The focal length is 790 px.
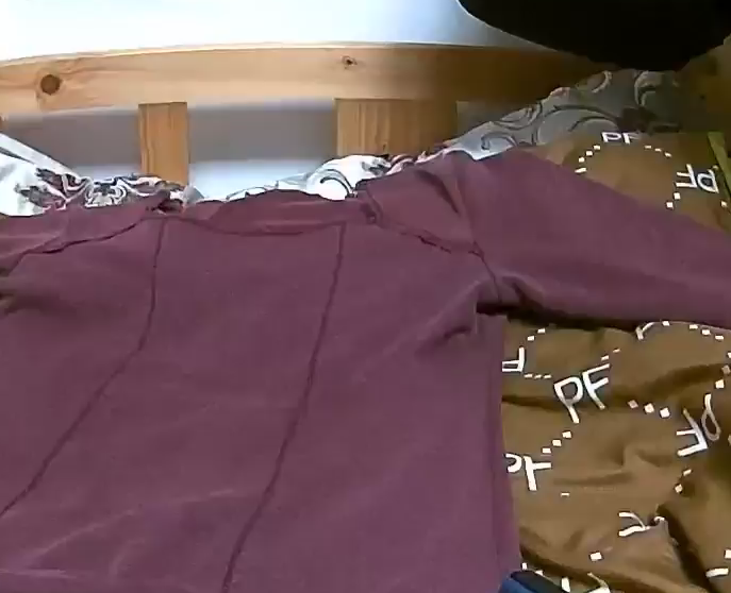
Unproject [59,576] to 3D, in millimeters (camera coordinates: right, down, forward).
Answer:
(-122, 112, 288)

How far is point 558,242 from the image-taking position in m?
0.504

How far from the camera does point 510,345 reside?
0.477m

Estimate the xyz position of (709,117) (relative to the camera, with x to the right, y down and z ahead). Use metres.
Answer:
(0.295, -0.156, 0.622)

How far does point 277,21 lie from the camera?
0.763 metres

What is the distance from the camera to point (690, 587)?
0.935 feet

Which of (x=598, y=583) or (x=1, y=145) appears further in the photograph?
(x=1, y=145)

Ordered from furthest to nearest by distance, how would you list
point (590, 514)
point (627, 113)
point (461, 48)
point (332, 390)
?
point (461, 48), point (627, 113), point (332, 390), point (590, 514)

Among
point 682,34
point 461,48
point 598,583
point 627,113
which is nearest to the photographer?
point 598,583

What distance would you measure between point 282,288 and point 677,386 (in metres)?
0.262

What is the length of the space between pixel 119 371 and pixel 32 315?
89 millimetres

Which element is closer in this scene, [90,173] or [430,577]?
[430,577]

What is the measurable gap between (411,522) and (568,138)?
13.74 inches

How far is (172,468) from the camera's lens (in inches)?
15.21

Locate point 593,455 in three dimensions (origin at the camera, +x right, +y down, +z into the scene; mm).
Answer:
(115, 76, 381)

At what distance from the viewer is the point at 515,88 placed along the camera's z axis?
2.473 ft

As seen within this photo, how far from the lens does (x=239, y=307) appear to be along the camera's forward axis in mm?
510

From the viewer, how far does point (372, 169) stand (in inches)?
28.21

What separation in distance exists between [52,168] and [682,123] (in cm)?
56.5

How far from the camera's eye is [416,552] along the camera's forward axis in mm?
328

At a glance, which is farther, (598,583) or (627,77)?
(627,77)

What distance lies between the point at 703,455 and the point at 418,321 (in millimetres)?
197

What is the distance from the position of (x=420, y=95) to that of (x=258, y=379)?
39.1 centimetres
